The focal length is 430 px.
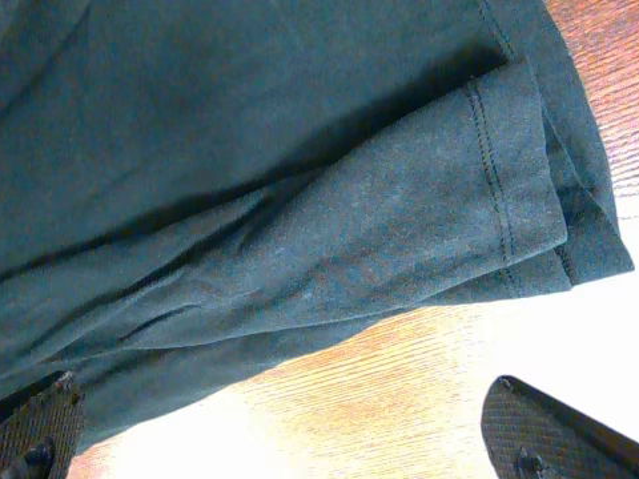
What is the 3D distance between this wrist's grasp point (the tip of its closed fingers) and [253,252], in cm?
13.6

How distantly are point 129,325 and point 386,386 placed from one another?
6.13 inches

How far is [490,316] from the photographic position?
228 millimetres

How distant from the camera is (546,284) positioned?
0.214 meters

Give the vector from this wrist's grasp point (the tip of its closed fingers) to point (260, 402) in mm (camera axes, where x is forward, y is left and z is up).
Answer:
(163, 27, -63)

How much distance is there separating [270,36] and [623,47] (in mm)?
156

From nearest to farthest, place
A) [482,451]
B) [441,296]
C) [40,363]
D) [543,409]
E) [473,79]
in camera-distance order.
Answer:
[543,409]
[473,79]
[441,296]
[482,451]
[40,363]

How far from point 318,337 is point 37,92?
21.3 centimetres

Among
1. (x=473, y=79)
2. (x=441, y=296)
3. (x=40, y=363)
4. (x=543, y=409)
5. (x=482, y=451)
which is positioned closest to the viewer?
(x=543, y=409)

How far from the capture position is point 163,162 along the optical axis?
0.762 feet

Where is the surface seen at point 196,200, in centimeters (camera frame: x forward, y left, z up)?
(23.4, 6.8, 2.2)

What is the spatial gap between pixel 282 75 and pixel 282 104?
0.014 meters

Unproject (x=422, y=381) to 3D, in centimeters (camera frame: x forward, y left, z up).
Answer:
(24.0, -5.5, -7.7)

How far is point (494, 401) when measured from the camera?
3.73 inches

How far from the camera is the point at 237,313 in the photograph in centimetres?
24.1

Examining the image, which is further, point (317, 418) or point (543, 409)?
point (317, 418)

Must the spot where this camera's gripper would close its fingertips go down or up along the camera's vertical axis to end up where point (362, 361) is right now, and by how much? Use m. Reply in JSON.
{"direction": "down", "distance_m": 0.033}

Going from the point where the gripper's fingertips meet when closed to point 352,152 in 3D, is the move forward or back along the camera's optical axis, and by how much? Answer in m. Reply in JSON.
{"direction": "forward", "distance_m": 0.116}

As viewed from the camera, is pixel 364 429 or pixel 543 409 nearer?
pixel 543 409

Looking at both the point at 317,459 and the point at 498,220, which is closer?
the point at 498,220

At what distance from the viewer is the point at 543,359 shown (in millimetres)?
229

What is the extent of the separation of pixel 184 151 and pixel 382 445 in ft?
0.659

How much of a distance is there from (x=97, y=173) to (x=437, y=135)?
0.608 feet

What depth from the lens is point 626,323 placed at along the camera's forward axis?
0.723 feet

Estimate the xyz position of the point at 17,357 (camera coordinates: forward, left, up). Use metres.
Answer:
(0.273, 0.204, -0.080)

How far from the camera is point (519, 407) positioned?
0.281 ft

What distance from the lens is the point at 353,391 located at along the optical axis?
0.811 feet
